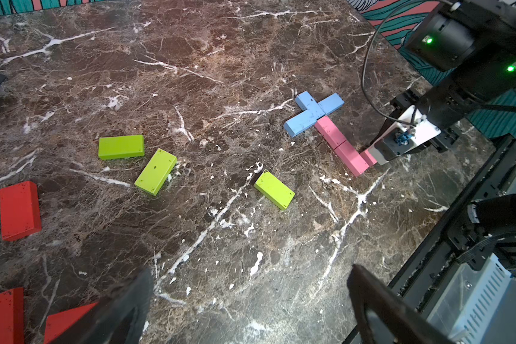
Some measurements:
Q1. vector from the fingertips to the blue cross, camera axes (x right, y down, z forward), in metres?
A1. (0.132, -0.145, 0.309)

